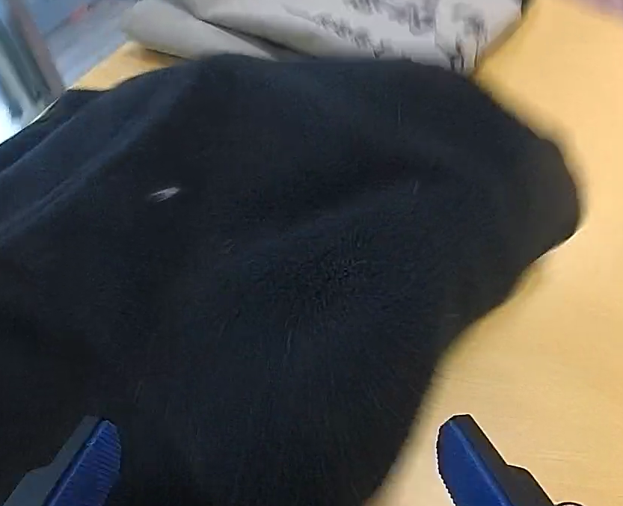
between point [570, 56] and the garment at [167, 283] which is further from camera
Answer: point [570, 56]
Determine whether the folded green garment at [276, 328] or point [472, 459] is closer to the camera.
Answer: I don't see a folded green garment.
Which is the more distant of point [532, 26] and point [34, 428]?
Answer: point [532, 26]
